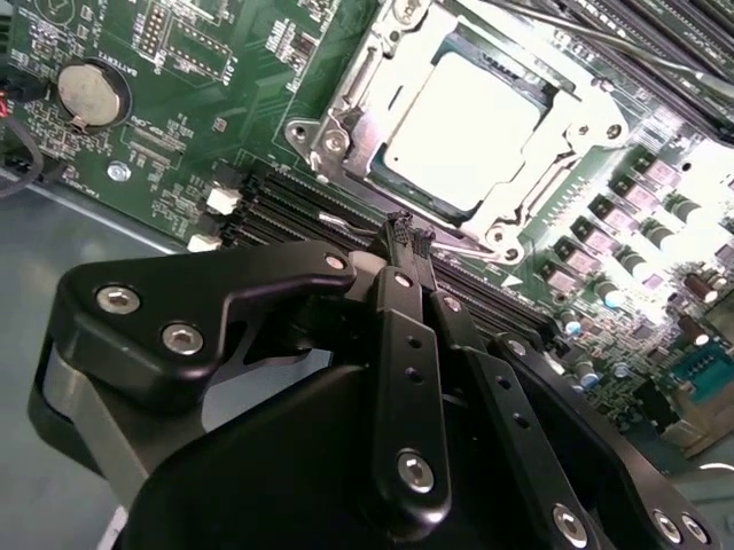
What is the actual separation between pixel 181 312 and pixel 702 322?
0.698ft

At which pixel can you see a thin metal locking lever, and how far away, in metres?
[467,250], 0.180 metres

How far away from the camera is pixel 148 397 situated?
69mm

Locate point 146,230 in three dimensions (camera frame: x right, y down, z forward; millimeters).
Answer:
(-86, -16, 178)

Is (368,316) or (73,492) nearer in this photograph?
(368,316)

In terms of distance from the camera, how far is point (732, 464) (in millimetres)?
182

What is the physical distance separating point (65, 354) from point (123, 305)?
0.037ft

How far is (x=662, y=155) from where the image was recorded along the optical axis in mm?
160

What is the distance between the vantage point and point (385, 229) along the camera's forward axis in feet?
0.501

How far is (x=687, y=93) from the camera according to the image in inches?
5.76

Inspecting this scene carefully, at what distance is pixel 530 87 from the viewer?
147 mm

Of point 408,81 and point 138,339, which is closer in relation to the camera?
point 138,339

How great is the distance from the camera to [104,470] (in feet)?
0.229

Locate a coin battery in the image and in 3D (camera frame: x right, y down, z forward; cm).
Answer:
(92, 94), at (-9.1, -5.9, 14.9)

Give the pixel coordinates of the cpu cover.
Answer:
(366, 120)

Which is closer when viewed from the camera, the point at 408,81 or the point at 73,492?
the point at 408,81

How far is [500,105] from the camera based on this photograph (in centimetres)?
14.6

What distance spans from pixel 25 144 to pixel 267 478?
0.488 ft

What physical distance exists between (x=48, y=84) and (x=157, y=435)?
0.145 meters

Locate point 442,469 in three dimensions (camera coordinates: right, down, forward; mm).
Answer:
(11, 29, 67)
